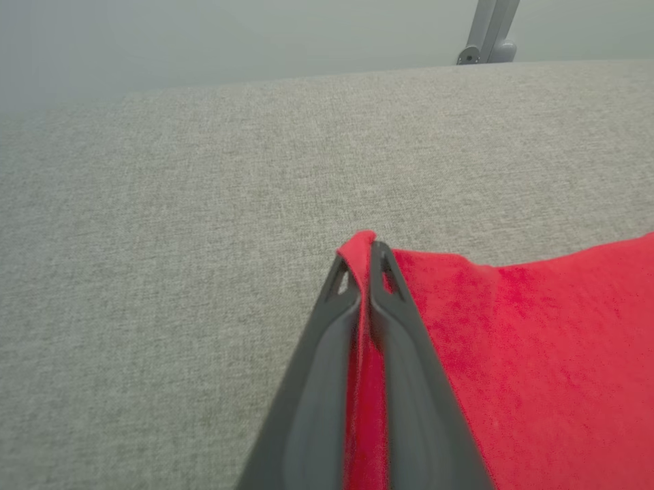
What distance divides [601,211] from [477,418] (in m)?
0.121

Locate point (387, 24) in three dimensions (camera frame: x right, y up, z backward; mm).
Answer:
(89, 325, -467)

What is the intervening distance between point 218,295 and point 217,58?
466 millimetres

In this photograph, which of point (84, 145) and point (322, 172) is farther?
point (84, 145)

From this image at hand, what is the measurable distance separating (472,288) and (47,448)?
161 millimetres

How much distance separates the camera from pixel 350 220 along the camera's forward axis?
0.155m

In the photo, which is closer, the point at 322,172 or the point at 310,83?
the point at 322,172

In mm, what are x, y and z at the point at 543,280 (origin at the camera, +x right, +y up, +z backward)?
(92, -15, -134)

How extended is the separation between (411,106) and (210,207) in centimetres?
14.0

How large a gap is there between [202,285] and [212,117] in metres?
0.121

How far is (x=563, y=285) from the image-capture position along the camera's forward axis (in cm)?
13.3

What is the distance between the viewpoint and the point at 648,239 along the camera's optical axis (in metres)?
0.140

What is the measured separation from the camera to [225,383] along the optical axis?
0.120 m

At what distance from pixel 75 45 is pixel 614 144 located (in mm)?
613

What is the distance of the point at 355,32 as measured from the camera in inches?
18.53

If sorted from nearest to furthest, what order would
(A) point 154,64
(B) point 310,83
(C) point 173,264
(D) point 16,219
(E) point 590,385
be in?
(E) point 590,385
(C) point 173,264
(D) point 16,219
(B) point 310,83
(A) point 154,64

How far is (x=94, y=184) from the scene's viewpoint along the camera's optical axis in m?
0.179

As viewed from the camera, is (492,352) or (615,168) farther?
(615,168)

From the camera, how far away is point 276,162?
0.593ft

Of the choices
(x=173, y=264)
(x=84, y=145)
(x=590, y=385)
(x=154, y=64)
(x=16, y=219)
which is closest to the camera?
(x=590, y=385)

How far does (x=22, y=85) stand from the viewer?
1.574 feet

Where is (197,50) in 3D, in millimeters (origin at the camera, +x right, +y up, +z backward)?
(-183, 277, -469)

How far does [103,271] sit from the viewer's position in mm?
148
